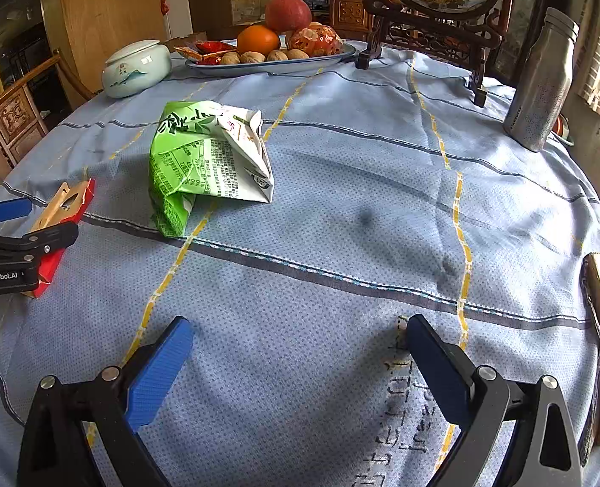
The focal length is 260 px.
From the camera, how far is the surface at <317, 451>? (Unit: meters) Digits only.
0.080

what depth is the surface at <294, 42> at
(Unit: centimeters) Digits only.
31.4

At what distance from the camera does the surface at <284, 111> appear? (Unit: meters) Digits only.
0.234

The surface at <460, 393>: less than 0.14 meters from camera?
Yes

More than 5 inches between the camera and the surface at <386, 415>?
No

